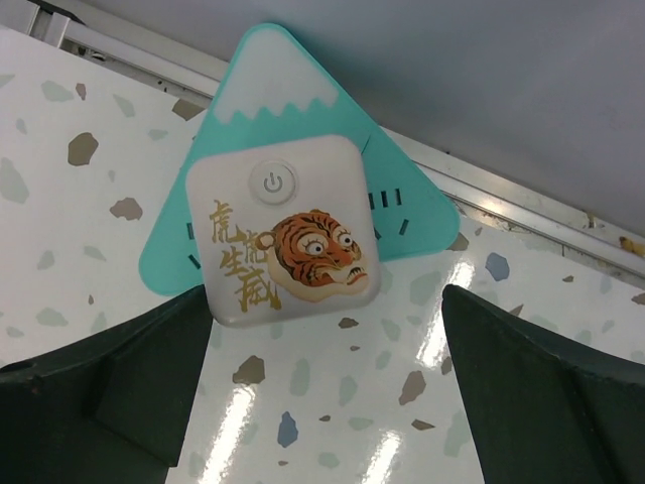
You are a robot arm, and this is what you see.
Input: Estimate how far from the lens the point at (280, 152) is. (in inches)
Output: about 4.9 inches
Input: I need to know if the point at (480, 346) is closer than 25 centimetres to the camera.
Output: yes
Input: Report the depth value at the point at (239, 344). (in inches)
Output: about 8.4 inches
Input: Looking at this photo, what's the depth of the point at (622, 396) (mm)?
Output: about 58 millimetres
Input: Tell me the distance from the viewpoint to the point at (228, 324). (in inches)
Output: about 5.0 inches
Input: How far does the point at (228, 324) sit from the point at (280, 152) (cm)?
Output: about 5.7 centimetres
